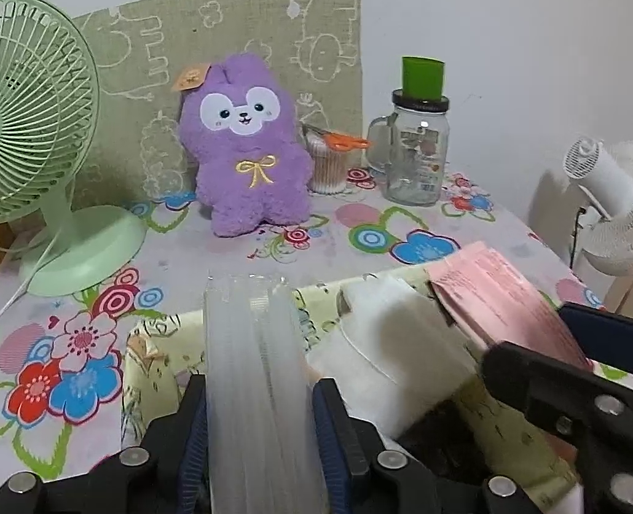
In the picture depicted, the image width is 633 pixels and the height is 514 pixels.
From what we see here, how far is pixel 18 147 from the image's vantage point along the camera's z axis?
8.68 inches

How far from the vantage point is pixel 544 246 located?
422mm

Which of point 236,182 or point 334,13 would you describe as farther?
point 334,13

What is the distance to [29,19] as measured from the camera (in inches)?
7.12

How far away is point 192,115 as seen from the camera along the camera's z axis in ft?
1.302

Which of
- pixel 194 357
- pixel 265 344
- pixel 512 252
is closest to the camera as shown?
pixel 265 344

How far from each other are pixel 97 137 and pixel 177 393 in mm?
397

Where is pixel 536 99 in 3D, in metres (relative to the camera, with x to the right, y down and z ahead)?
(0.445, -0.314, 0.610)

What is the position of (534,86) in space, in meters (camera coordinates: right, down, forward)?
(0.433, -0.333, 0.592)

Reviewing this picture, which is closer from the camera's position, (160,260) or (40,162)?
(40,162)

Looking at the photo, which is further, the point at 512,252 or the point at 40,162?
the point at 512,252

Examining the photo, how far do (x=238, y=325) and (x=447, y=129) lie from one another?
41.6 cm

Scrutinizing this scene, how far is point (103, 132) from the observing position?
433mm

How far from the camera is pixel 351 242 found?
0.416 meters

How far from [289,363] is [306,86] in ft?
1.530

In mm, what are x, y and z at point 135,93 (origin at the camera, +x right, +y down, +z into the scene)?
(-226, -220, 419)

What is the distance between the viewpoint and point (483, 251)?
14.0 centimetres

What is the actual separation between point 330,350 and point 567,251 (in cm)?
71.0

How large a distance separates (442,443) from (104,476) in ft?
0.591

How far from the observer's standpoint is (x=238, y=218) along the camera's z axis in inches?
16.28

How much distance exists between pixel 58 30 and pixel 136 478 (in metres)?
0.310

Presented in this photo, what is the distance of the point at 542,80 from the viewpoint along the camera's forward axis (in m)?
0.589

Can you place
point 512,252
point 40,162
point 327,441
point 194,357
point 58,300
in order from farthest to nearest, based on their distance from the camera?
point 512,252 > point 58,300 > point 40,162 > point 194,357 > point 327,441
